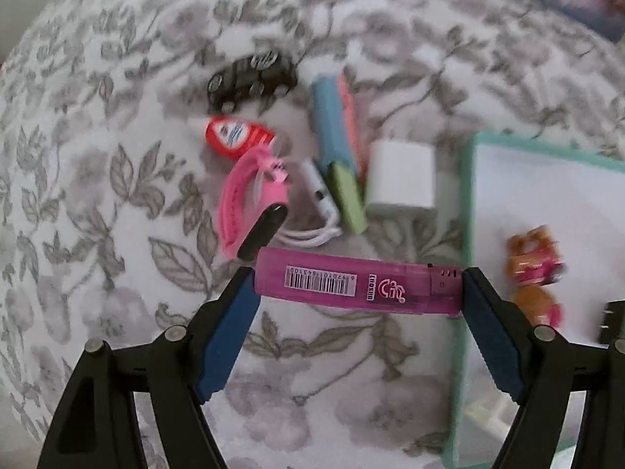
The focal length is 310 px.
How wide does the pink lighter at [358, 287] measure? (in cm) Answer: I'd estimate 1.8 cm.
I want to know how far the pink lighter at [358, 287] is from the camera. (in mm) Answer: Around 107 mm.
